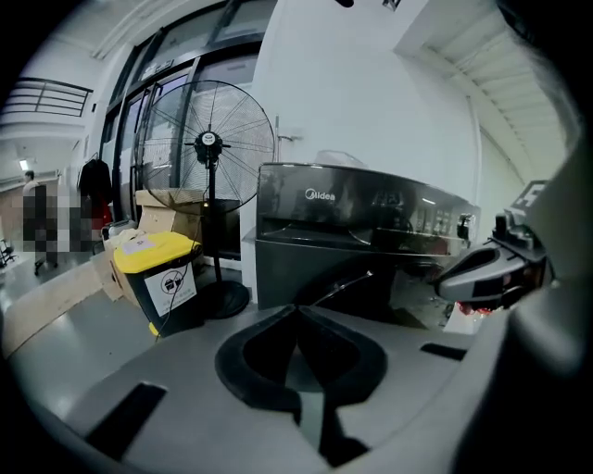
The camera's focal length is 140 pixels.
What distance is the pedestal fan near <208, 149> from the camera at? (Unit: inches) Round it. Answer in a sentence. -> The z-distance from the camera to the pedestal fan near <208, 149> is 23 inches.
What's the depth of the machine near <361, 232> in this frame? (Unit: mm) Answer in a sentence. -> The machine near <361, 232> sits 221 millimeters from the camera.
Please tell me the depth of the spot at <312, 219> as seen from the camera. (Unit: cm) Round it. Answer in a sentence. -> From where the picture was taken, the spot at <312, 219> is about 22 centimeters away.
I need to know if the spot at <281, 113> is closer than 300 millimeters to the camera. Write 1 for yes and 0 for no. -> 0
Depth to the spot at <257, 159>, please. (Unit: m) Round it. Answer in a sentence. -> The camera sees the spot at <257, 159> at a depth of 0.87 meters.
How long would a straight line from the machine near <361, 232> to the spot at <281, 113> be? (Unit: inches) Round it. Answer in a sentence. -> The straight-line distance between the machine near <361, 232> and the spot at <281, 113> is 41 inches.
